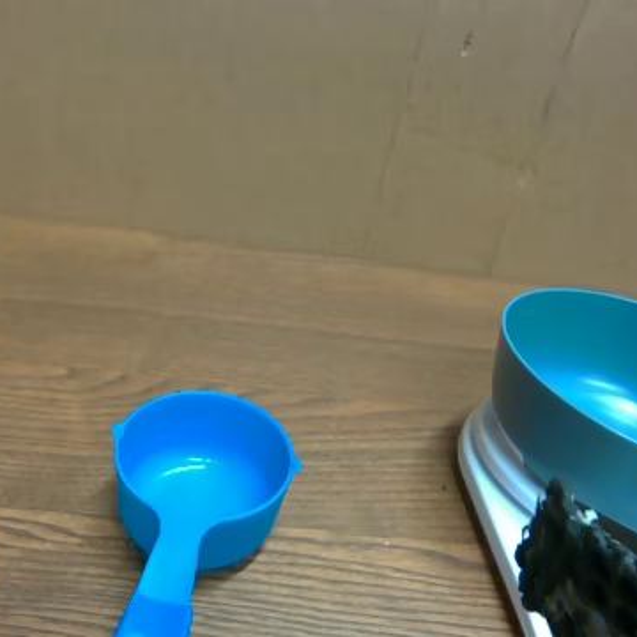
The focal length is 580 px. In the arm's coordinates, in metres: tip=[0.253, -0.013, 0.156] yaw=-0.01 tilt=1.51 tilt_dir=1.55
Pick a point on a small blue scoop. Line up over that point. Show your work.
Small blue scoop: pixel (207, 466)
Spot straight below the gripper: below the picture
Gap right in the picture ≈ -0.007 m
Gap up in the picture ≈ 0.171 m
Picture right, in the arm's axes = (cos(yaw), sin(yaw)) = (cos(-0.01), sin(-0.01)) = (1.000, -0.010)
Picture up, in the arm's axes = (-sin(yaw), cos(yaw)) = (0.010, 1.000)
Move = gap right × picture right + gap up × picture up = -0.007 × (1.000, -0.010) + 0.171 × (0.010, 1.000) = (-0.005, 0.171) m
Goal = tip + move = (0.253, -0.013) + (-0.005, 0.171) = (0.248, 0.158) m
Length of the move = √((-0.005)² + 0.171²) = 0.171 m
Lined up before the move (within 0.02 m)? 0.171 ≥ 0.02, so no
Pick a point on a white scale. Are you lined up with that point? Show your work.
White scale: pixel (503, 487)
Spot straight below the gripper: below the picture
Gap right in the picture ≈ 0.156 m
Gap up in the picture ≈ 0.165 m
Picture right, in the arm's axes = (cos(yaw), sin(yaw)) = (cos(-0.01), sin(-0.01)) = (1.000, -0.010)
Picture up, in the arm's axes = (-sin(yaw), cos(yaw)) = (0.010, 1.000)
Move = gap right × picture right + gap up × picture up = 0.156 × (1.000, -0.010) + 0.165 × (0.010, 1.000) = (0.158, 0.163) m
Goal = tip + move = (0.253, -0.013) + (0.158, 0.163) = (0.411, 0.150) m
Length of the move = √(0.158² + 0.163²) = 0.227 m
Lined up (within 0.02 m)? 0.227 ≥ 0.02, so no
